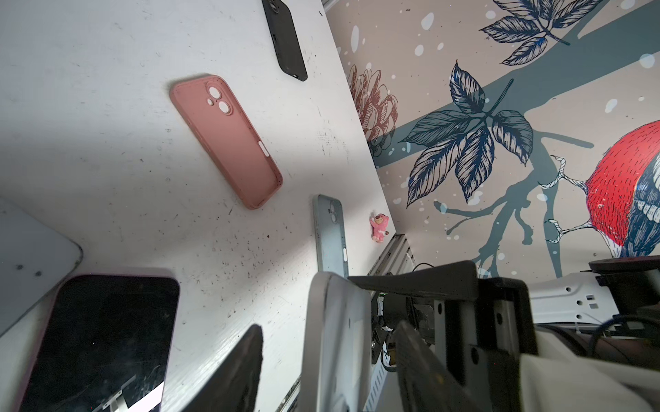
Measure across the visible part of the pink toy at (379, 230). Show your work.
Actual size ~ 6.3 cm
Endpoints: (379, 214), (379, 242)
Apparent size = 242 - 214 = 28 px
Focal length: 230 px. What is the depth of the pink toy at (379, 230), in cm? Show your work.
Distance from the camera = focal length * actual size / apparent size = 230 * 6.3 / 28 = 51.8 cm
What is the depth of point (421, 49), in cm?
60.6
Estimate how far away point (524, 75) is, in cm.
51.3
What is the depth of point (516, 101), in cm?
52.9
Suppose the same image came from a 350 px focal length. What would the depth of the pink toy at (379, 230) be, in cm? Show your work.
Distance from the camera = focal length * actual size / apparent size = 350 * 6.3 / 28 = 78.8 cm
